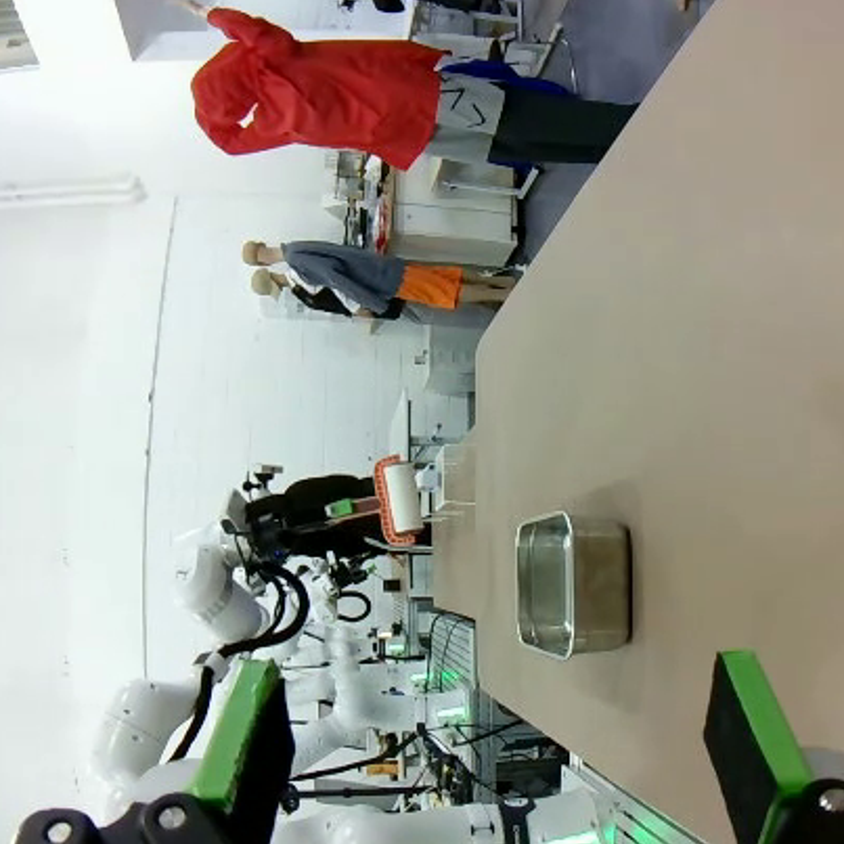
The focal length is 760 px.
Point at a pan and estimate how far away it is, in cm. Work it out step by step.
Location: (572, 581)
Edge pixels: (573, 516), (573, 656)
Apparent size = 656 - 516 = 140 px
Physical size ≈ 11.4 cm
Depth = focal length × physical size / apparent size = 760 × 11.4 / 140 = 61.9 cm
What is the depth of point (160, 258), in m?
4.887
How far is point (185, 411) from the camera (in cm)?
483.0
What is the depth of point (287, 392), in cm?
506.1
